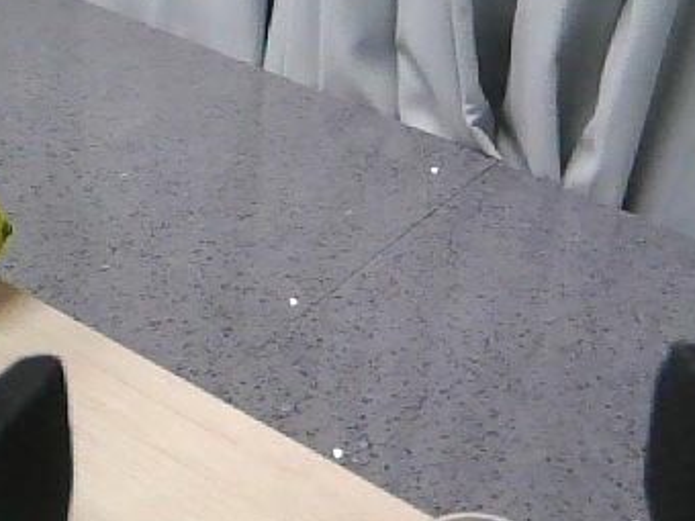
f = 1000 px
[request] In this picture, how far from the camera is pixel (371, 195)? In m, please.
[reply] 0.601
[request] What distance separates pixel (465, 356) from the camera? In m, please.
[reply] 0.480
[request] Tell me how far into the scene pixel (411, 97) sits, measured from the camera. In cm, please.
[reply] 69.4
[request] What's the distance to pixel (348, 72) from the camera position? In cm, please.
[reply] 70.2
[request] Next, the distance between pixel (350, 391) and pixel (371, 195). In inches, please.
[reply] 7.1
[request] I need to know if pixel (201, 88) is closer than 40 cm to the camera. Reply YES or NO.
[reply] NO
